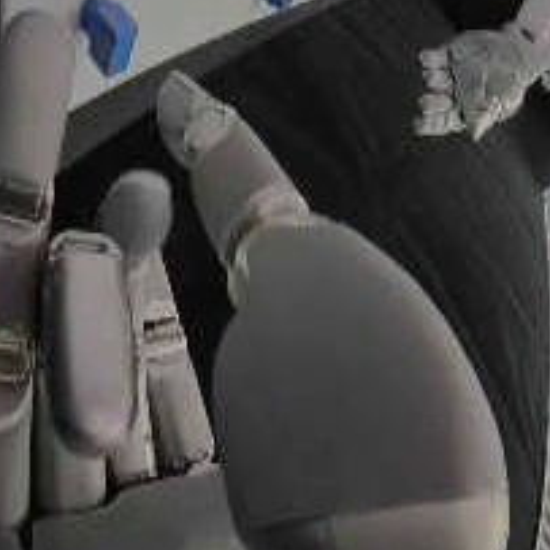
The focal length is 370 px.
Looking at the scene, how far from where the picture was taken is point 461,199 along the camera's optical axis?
1511 mm

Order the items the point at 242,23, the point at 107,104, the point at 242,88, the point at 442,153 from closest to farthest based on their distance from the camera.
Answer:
the point at 107,104
the point at 242,23
the point at 242,88
the point at 442,153

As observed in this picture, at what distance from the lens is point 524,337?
5.336ft

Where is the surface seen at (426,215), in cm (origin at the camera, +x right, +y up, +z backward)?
(56.5, 17.1, -130.8)

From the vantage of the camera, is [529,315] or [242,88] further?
[529,315]

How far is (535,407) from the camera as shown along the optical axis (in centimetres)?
158.1

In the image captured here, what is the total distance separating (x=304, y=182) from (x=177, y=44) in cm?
78.0

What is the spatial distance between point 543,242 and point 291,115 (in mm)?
2095

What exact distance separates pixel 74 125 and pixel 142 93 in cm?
7.2

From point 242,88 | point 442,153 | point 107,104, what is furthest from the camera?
point 442,153

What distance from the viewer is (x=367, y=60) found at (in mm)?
1345

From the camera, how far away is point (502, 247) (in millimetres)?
1672

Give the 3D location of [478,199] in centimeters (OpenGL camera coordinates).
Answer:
(97.8, 27.8, -161.7)

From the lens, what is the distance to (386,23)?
1552 millimetres

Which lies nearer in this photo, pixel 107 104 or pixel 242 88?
pixel 107 104

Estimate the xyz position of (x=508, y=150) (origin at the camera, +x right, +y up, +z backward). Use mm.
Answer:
(1543, 627, -2117)

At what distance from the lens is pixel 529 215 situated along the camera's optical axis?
207.8 cm

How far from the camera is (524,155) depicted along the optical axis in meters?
2.35

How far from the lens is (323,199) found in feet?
3.35

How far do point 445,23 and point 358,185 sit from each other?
1702mm

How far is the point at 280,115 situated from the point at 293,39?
287mm

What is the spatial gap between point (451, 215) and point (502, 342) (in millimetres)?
519
